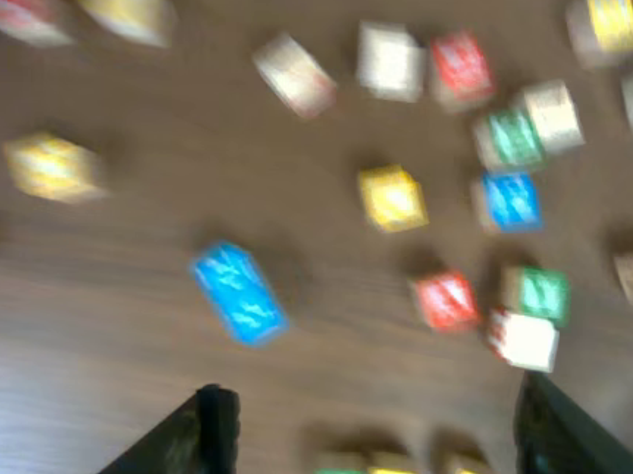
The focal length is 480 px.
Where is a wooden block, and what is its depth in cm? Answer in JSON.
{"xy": [58, 173], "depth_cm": 31.5}
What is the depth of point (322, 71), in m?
0.326
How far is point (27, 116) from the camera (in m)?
0.346
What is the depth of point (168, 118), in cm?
35.1
